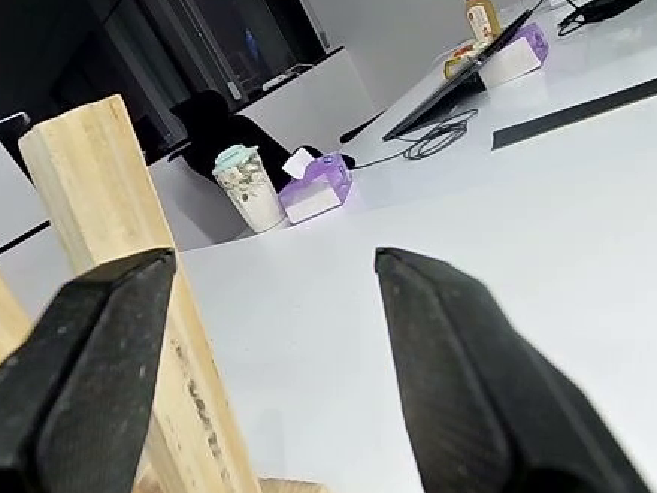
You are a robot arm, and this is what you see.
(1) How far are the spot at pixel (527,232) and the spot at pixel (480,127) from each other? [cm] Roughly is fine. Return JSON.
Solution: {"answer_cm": 36}
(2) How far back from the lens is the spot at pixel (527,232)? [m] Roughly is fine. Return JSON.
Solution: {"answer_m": 0.39}
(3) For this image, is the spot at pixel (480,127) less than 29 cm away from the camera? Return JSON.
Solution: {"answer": false}
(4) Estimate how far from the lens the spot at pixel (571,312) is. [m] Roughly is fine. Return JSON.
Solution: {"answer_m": 0.29}
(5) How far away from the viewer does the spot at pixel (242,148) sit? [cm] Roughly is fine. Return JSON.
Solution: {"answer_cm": 77}
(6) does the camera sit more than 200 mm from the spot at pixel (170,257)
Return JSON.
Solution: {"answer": false}
